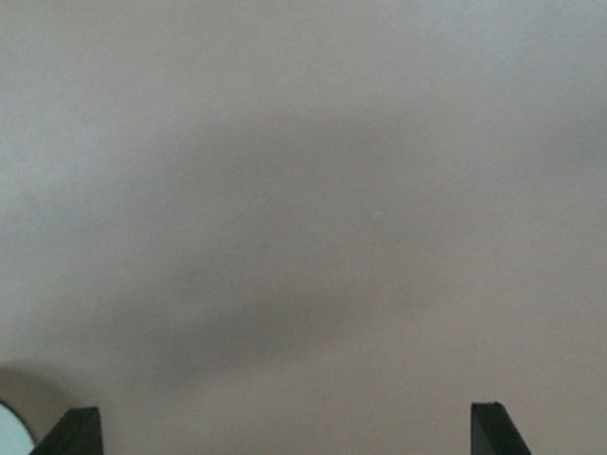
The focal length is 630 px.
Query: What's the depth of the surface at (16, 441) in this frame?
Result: About 40.7 centimetres from the camera.
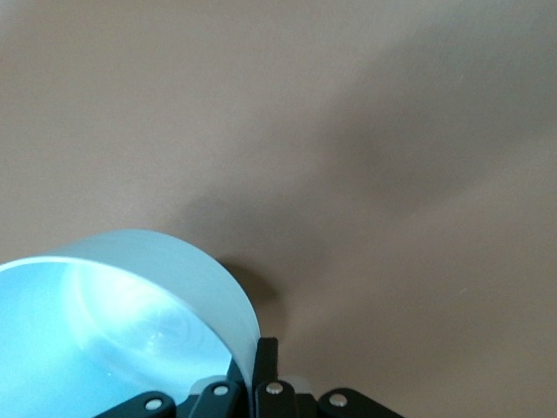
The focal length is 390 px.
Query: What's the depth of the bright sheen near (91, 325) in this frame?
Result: About 18.0 centimetres from the camera.
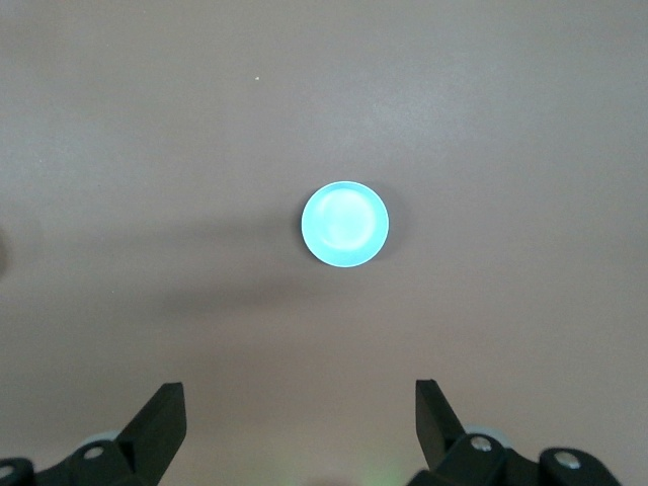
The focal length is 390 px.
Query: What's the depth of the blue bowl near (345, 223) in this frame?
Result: About 58.2 centimetres from the camera.
